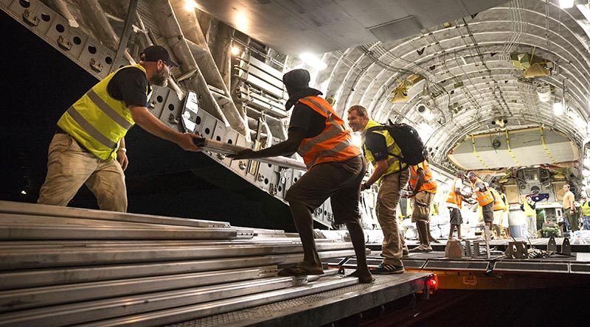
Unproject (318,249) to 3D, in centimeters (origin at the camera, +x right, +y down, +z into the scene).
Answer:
(22, 83, 356)

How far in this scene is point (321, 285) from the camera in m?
2.69

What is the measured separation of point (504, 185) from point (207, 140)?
3174 centimetres

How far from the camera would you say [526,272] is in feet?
13.3

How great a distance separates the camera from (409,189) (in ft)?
20.8

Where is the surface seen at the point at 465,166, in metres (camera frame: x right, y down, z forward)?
(10.03, 0.15, 21.72)

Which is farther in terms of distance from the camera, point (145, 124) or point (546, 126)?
point (546, 126)

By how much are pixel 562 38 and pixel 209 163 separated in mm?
9927

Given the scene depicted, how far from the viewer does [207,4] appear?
6.67 meters

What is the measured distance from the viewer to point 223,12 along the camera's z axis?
683 centimetres

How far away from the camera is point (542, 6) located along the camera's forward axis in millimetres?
9195

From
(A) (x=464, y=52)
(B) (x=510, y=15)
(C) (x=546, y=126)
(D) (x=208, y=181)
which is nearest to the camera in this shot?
(D) (x=208, y=181)

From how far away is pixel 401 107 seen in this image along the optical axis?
15188mm

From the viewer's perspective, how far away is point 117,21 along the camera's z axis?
6270mm

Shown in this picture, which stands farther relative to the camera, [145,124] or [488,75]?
[488,75]

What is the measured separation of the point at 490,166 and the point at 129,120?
74.9ft

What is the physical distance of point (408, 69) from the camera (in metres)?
13.3

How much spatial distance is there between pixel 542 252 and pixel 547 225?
17.0m

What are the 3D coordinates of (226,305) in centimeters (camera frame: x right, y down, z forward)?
(-37, 77, 200)

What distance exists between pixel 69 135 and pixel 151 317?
77.1 inches

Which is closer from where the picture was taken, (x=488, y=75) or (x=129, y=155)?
(x=129, y=155)

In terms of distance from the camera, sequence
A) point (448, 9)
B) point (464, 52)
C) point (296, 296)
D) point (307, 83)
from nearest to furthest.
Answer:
1. point (296, 296)
2. point (307, 83)
3. point (448, 9)
4. point (464, 52)

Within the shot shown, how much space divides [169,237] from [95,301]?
874 mm
